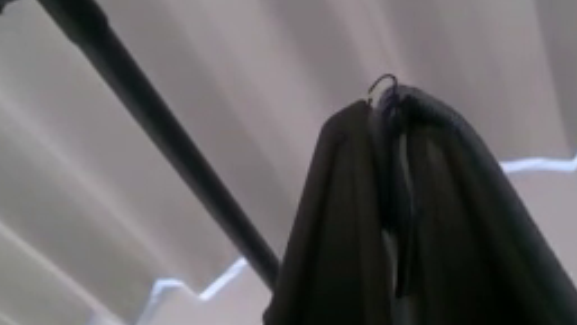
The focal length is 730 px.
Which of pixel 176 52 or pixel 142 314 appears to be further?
pixel 142 314

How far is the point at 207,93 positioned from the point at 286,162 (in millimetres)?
240

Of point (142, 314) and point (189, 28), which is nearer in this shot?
point (189, 28)

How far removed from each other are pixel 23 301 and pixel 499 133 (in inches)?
40.73

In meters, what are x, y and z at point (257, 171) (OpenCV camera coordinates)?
(-0.059, 0.018, 1.418)

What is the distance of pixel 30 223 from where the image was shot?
54.71 inches

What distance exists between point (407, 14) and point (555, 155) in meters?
0.509

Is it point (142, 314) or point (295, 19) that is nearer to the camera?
point (295, 19)

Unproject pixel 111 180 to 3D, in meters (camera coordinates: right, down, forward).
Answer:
(-0.325, 0.033, 1.363)

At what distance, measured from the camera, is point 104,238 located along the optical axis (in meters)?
1.500

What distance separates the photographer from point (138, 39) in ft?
3.692

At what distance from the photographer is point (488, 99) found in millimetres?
1355

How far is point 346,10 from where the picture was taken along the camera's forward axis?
3.795 ft

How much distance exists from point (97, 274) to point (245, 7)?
0.700 m

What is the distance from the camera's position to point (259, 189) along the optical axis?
1.446m

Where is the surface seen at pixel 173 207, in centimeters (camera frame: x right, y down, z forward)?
(-22.3, 8.9, 145.1)

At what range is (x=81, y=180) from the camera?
4.436 feet

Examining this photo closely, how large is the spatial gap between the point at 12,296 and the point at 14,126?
0.455 m

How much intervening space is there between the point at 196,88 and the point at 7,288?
0.625 meters

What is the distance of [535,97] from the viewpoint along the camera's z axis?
4.369ft

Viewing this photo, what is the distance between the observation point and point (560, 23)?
121.0cm
